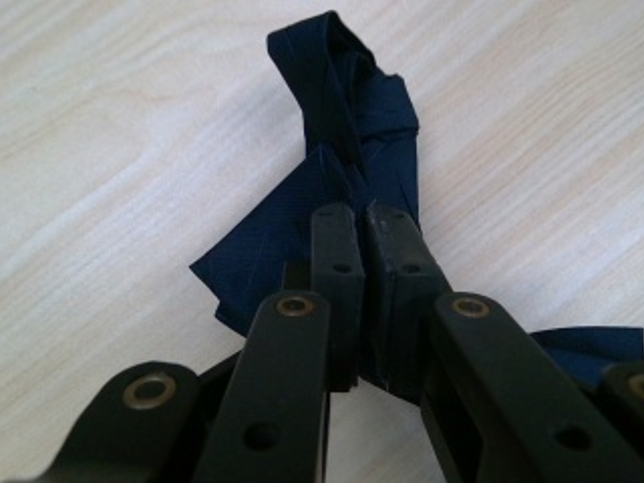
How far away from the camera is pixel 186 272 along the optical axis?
5.64 inches

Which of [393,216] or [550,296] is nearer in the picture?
[393,216]

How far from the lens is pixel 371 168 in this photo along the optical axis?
0.435ft

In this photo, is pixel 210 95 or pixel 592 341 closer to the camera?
pixel 592 341

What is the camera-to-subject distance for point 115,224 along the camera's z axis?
0.15 meters

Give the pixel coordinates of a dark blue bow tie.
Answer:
[345,131]

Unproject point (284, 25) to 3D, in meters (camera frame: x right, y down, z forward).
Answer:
(-0.013, -0.076, 0.153)

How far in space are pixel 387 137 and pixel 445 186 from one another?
2.7cm

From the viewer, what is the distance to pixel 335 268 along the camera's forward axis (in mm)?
84

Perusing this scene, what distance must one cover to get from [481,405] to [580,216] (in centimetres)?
10.7

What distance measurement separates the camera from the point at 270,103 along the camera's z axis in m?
0.15

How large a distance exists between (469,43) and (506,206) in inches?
2.29

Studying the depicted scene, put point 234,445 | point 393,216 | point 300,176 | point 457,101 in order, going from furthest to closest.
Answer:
point 457,101, point 300,176, point 393,216, point 234,445

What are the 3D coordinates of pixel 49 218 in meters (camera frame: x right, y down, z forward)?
(-0.092, -0.008, 0.148)

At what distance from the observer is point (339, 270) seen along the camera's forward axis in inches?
3.33

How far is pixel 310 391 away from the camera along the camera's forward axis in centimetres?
5.6

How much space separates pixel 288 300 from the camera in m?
0.08

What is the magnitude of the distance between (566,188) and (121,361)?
155 mm
